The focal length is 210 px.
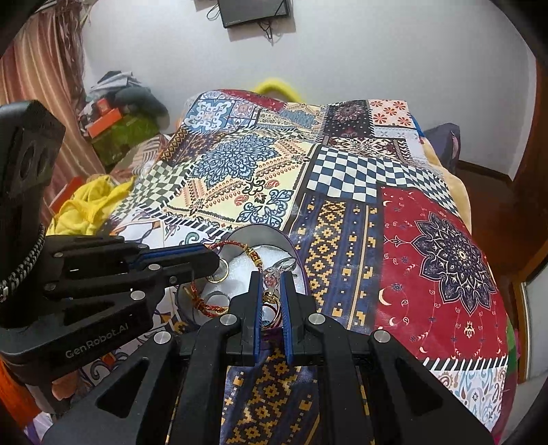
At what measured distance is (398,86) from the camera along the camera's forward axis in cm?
86.9

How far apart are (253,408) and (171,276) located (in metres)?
0.102

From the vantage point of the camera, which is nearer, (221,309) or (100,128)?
(221,309)

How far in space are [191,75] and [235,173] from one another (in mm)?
1414

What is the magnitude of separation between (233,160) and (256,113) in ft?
0.966

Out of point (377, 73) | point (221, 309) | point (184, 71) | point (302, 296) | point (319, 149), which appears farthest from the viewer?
point (184, 71)

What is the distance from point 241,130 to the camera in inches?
19.31

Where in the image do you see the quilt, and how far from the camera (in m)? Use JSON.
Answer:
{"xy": [343, 178], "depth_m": 0.240}

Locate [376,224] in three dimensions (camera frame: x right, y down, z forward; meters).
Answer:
(0.104, -0.002, 0.183)

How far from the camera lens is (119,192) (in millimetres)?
497

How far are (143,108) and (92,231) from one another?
1.297 metres

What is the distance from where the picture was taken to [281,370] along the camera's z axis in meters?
0.118

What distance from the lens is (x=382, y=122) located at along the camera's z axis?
46.4 cm

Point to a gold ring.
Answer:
[219, 274]

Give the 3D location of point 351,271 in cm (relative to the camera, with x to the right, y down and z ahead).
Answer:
(6.8, 3.7, 15.9)

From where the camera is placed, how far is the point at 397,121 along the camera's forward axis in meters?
0.448

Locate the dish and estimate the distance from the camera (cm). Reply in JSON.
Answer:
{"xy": [260, 236], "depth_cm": 17.8}

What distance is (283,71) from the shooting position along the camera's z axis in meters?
1.029

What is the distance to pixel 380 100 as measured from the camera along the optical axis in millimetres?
501

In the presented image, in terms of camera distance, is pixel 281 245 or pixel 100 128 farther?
pixel 100 128
